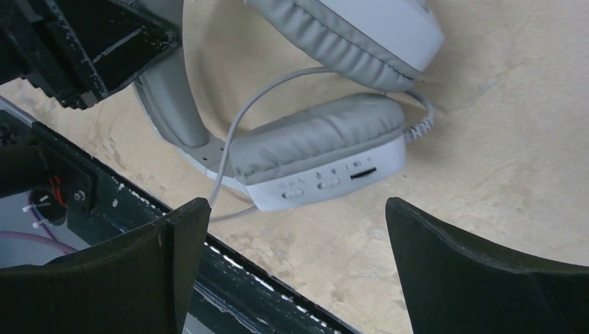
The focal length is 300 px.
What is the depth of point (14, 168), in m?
0.36
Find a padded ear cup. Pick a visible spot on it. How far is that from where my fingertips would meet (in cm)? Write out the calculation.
Where the fingertips would meet: at (296, 202), depth ≈ 15.0 cm
Padded ear cup: at (319, 33), depth ≈ 14.0 cm
Forward = object depth − fingertip depth = 14.0 − 15.0 = -1.0 cm
Right of the fingertips ≈ 1.1 cm
Down from the fingertips ≈ -8.0 cm
Straight-line distance = √(forward² + right² + down²) = √((-1.0)² + 1.1² + (-8.0)²) = 8.1 cm
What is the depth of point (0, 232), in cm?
52.0
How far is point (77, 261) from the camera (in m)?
0.07
